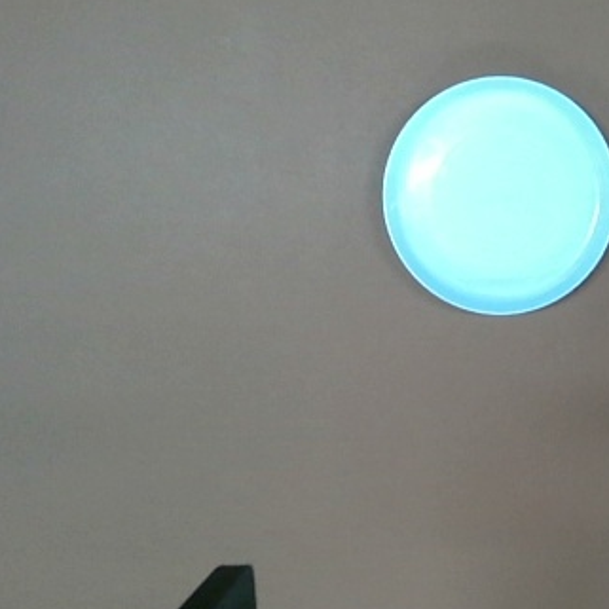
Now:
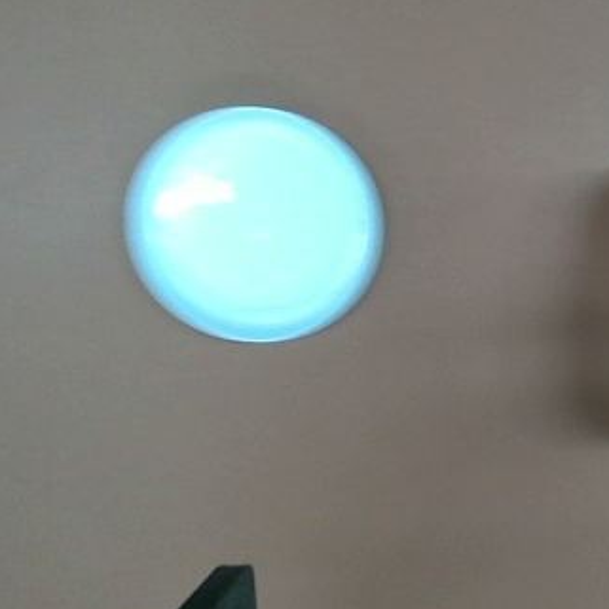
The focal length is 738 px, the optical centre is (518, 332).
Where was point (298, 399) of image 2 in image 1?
[526, 373]
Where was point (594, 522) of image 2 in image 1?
out of view
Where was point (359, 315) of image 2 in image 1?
[592, 292]
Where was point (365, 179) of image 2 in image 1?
[605, 150]
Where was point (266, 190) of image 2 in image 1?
[508, 161]
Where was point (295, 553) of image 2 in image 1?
[512, 525]
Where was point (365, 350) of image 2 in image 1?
[595, 328]
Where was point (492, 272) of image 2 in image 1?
out of view
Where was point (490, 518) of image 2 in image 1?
out of view
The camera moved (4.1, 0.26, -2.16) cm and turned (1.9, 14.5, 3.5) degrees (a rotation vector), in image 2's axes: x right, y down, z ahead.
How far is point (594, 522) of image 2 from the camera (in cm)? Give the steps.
In image 1: out of view, so can't triangulate
Depth ≈ 71.4 cm
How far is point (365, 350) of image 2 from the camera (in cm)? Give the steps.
In image 1: (595, 328)
Lens distortion: small
With the camera's turn undone = (595, 328) rotated by (-1.9, -14.5, -3.5) degrees = (408, 354)
Disparity in x = 408 - 365 = 43 px
Pixels from centre = 408 - 518 = -110 px
Depth = (focal length * move right - pixels from centre * move ahead) / disparity = (738 * 4.1 - (-110) * (-2.16)) / 43 = (3025.8 - 237.6) / 43 = 2788.2 / 43 = 64.8 cm
